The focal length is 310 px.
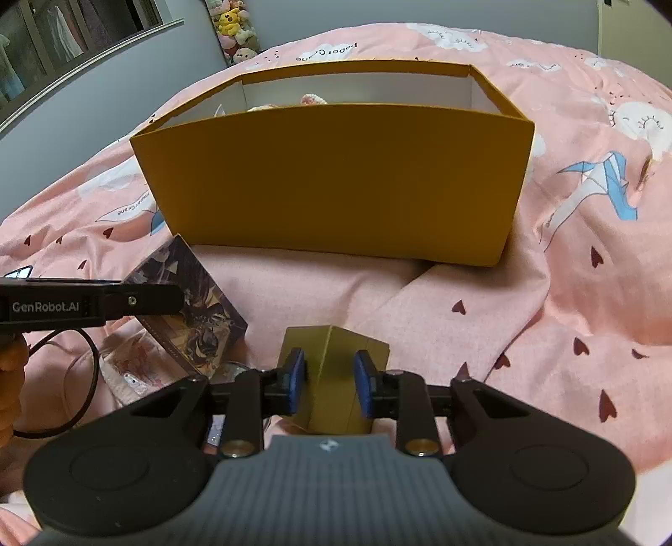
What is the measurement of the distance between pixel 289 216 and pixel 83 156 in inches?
59.18

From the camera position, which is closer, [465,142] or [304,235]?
[465,142]

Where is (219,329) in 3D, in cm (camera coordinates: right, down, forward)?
(-7.6, 3.3, 20.5)

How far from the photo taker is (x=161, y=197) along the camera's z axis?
0.801 feet

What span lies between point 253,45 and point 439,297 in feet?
7.887

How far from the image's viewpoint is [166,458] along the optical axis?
4.8cm

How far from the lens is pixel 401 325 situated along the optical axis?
19.0 cm

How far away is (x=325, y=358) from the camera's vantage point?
0.125 meters

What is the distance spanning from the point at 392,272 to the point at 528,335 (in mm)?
110

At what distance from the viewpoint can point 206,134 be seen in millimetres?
189

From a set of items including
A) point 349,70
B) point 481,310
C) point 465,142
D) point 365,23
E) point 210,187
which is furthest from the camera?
point 365,23

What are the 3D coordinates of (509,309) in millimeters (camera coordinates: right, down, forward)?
(113, 18, 175)

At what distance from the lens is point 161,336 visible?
174 mm

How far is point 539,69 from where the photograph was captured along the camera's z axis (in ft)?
1.569

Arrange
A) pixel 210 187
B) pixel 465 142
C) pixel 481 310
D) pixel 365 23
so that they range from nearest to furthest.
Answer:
pixel 465 142
pixel 481 310
pixel 210 187
pixel 365 23

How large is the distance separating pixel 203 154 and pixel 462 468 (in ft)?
0.760

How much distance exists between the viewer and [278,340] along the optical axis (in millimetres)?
222

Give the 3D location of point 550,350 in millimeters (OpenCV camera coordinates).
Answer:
(121, 39, 140)

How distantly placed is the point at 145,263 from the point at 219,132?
0.099 metres

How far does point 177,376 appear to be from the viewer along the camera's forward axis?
0.216 metres

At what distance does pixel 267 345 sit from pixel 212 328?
0.044 metres

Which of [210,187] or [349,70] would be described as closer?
[210,187]

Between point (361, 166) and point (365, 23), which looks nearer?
point (361, 166)
